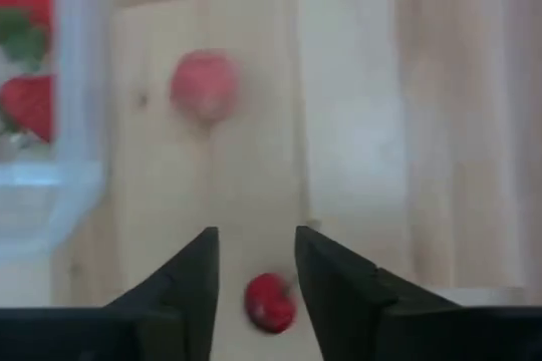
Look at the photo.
[request] Judging by the image, which way, down or up, should the small red fruit seen at <269, 304> go to reach the pink fruit seen at <204, 85>?
[reply] up
[request] If the gripper fingers can only open to 1 centimetre, is the small red fruit seen at <269, 304> too wide to fit between them? Answer yes or no.
[reply] Yes.
